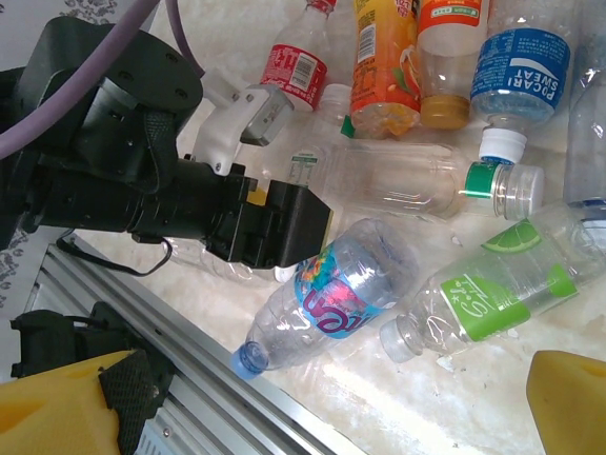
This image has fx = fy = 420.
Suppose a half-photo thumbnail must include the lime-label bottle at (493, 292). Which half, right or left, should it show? right
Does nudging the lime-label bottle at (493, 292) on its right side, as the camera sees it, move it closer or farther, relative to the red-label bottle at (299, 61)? closer
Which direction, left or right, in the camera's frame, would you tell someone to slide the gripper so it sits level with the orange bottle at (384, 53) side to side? right
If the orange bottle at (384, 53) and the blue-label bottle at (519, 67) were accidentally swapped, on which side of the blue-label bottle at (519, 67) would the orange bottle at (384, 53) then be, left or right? right
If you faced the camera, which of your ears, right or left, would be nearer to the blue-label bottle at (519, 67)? left
